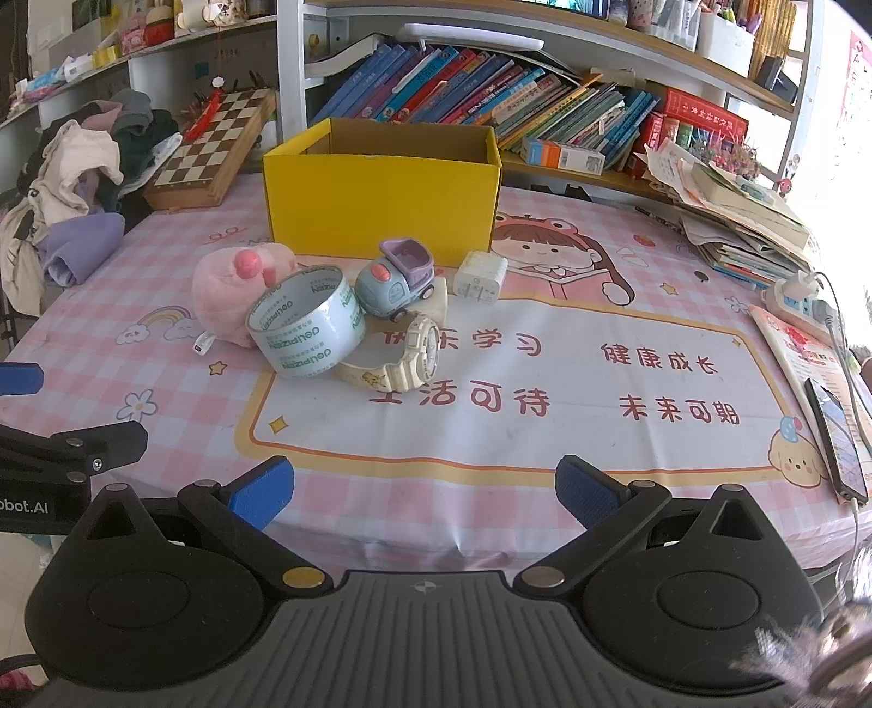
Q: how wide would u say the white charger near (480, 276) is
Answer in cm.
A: 4.3
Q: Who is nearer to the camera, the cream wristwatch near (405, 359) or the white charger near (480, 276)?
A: cream wristwatch
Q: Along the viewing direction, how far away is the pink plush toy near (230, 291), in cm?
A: 28.2
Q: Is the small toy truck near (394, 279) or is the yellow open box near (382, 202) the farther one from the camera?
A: yellow open box
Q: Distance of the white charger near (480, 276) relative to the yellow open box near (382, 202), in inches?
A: 4.7
